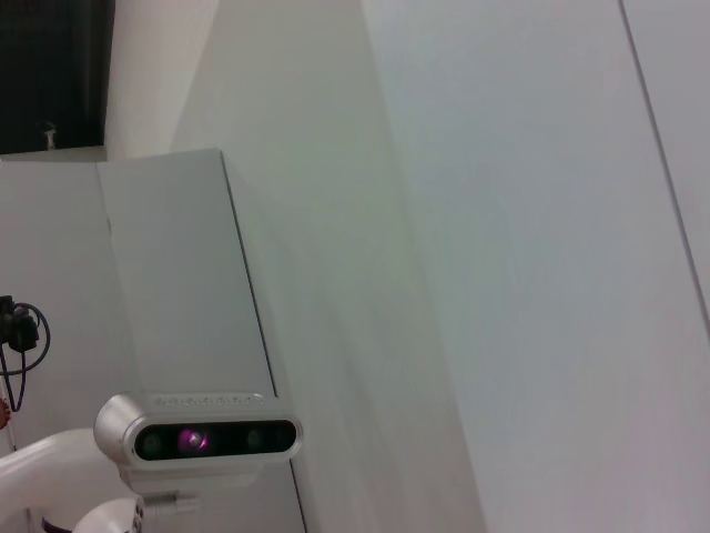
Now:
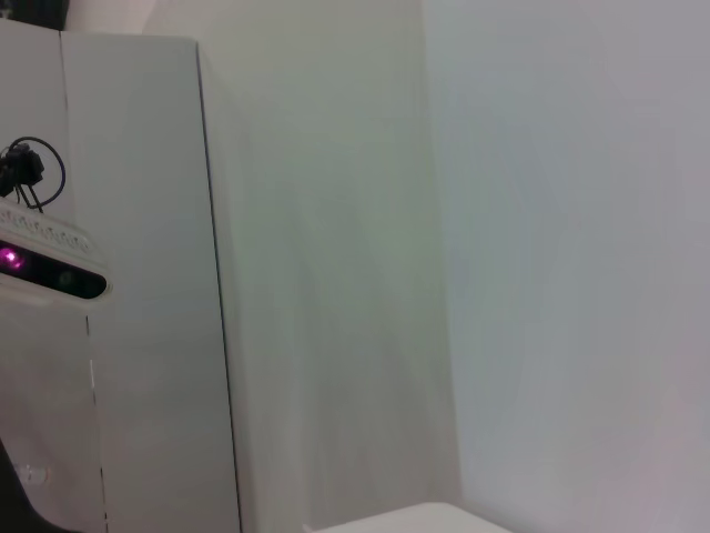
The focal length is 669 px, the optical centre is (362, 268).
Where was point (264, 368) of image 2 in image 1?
[321, 451]
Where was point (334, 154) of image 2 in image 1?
[352, 250]
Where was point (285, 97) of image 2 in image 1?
[303, 199]
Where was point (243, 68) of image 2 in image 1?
[263, 173]
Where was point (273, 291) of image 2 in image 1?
[318, 378]
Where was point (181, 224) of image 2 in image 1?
[227, 321]
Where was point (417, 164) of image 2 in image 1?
[425, 259]
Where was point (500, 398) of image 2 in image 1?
[518, 498]
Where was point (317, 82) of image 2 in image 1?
[328, 186]
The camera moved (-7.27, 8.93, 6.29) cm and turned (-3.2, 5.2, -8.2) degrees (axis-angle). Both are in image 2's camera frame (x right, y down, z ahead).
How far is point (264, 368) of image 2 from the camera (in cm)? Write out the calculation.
Match in image 1: (321, 451)
Lens distortion: small
With the camera's turn undone = (321, 451) rotated by (3.2, -5.2, 8.2) degrees = (238, 401)
Disparity in y = 401 - 368 = 33 px
Pixels from centre = 401 - 268 = 133 px
Depth = (focal length × move down - pixels from centre × move ahead) / disparity = (669 × 8.93 - 133 × 6.29) / 33 = (5974.17 - 836.57) / 33 = 5137.6 / 33 = 155.7 cm
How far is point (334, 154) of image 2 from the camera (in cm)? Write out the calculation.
Match in image 1: (352, 250)
Lens distortion: small
With the camera's turn undone = (352, 250) rotated by (3.2, -5.2, 8.2) degrees = (296, 207)
Disparity in y = 207 - 154 = 53 px
Pixels from centre = 207 - 268 = -61 px
Depth = (focal length × move down - pixels from centre × move ahead) / disparity = (669 × 8.93 - (-61) × 6.29) / 53 = (5974.17 - (-383.69)) / 53 = 6357.86 / 53 = 120.0 cm
